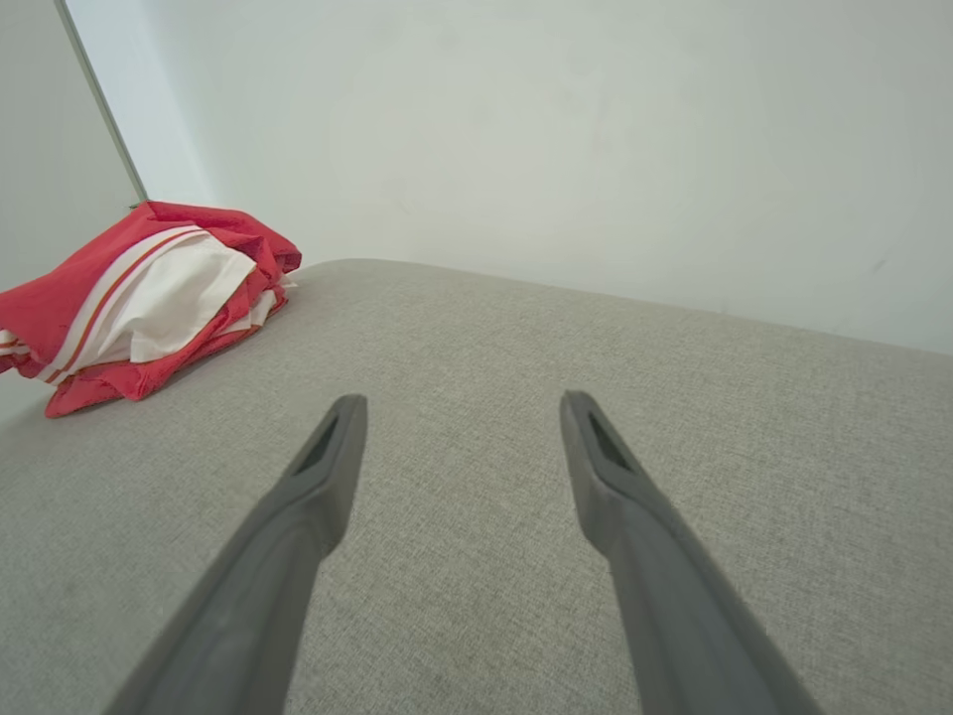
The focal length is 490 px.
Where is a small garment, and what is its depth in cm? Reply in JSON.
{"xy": [169, 289], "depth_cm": 36.4}
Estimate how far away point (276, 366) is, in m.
0.365
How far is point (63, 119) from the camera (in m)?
0.819
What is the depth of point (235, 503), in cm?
25.6
